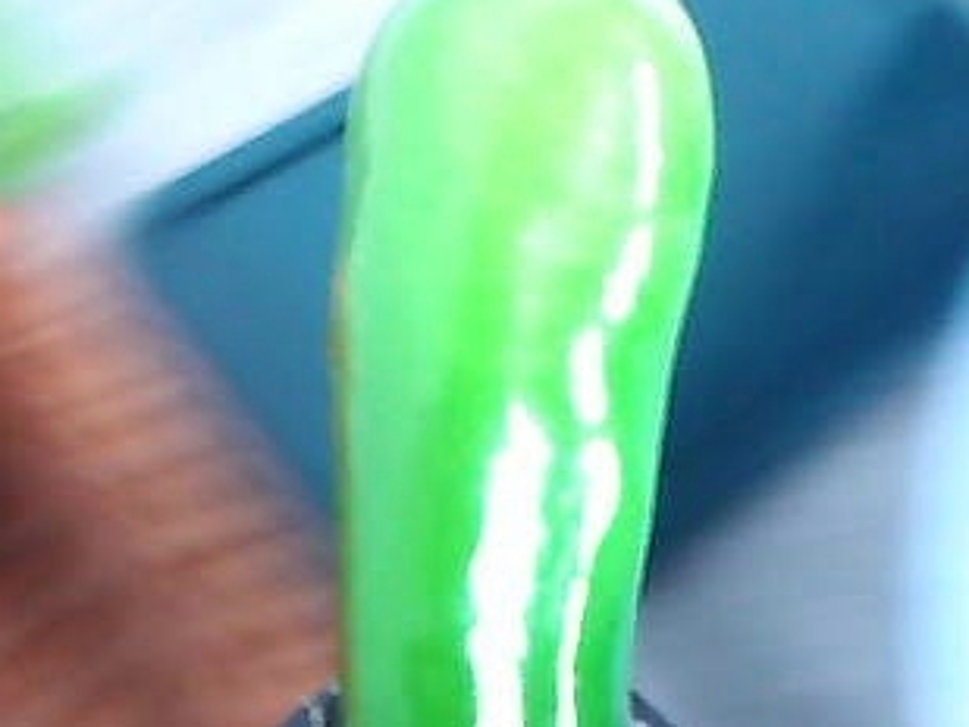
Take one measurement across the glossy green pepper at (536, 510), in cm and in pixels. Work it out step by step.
Physical size ≈ 2.3 cm
Opposite edges: (341, 497), (651, 518)
Apparent size = sqrt((651 - 341)^2 + (518 - 497)^2) = 311 px
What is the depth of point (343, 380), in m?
0.10
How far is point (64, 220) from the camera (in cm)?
38.8
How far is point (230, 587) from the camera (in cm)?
29.0
